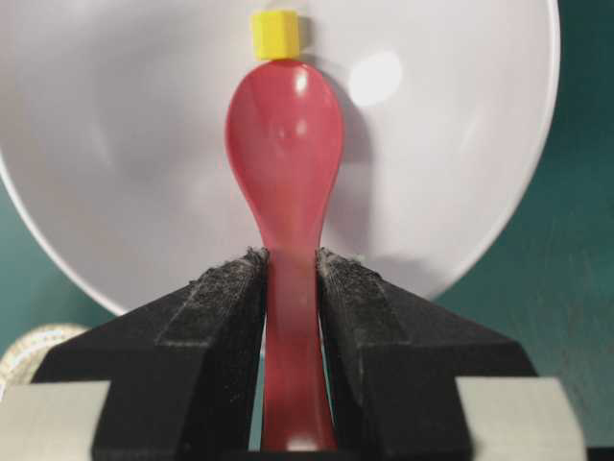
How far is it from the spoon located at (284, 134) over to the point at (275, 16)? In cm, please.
3.9cm
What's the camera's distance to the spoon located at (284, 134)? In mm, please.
187mm
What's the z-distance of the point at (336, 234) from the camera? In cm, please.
19.3cm
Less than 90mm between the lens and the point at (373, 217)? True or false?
False
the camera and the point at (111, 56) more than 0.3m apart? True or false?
False
